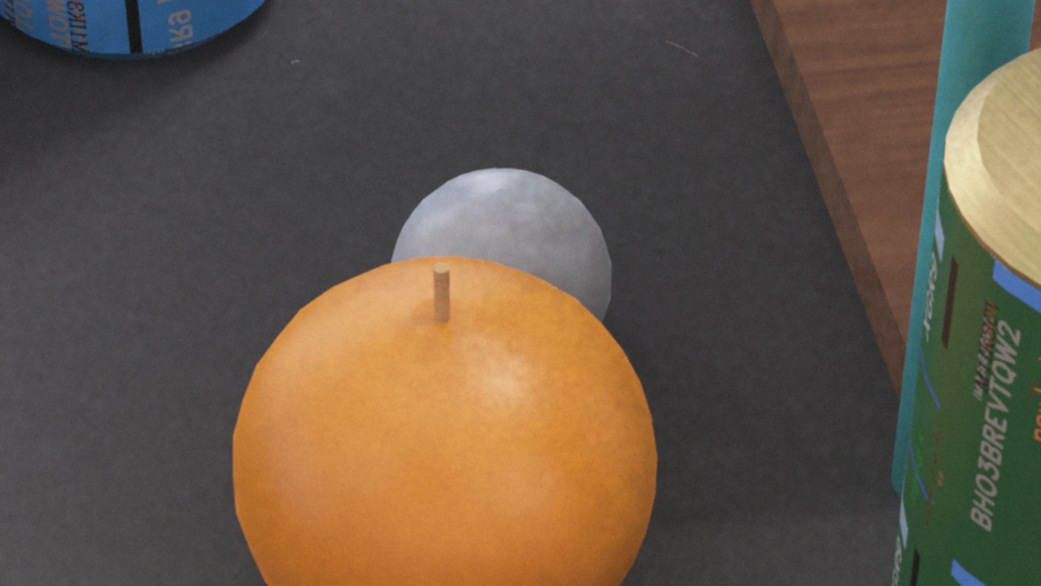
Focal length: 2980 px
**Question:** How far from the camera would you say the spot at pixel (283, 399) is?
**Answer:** 462 millimetres.

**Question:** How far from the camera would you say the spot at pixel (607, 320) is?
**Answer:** 557 millimetres.

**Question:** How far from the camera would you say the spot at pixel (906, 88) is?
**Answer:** 591 millimetres.

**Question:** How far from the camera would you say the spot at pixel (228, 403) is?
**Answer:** 540 millimetres.

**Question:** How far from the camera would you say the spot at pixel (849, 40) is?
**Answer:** 603 millimetres.

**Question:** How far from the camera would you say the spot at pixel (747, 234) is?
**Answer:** 577 millimetres.

